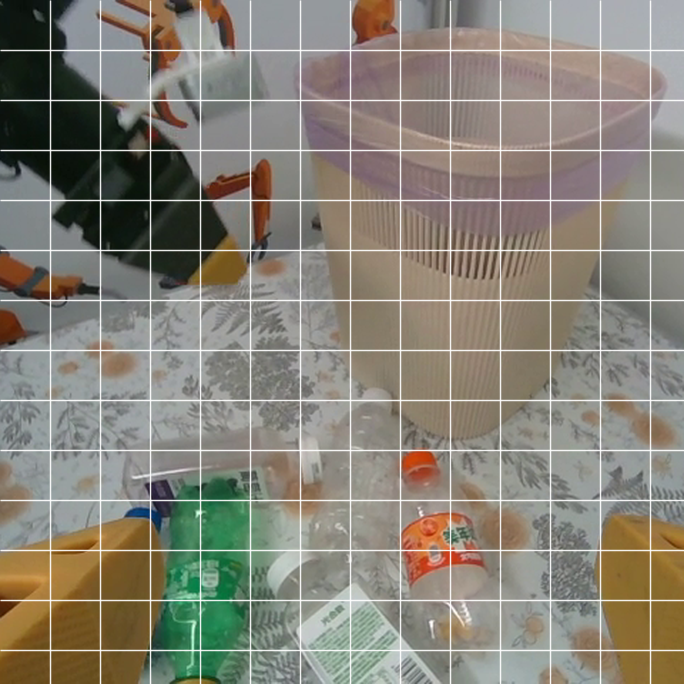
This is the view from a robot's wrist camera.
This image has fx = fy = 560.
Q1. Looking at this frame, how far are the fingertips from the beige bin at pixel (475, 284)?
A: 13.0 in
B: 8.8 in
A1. A: 13.0 in

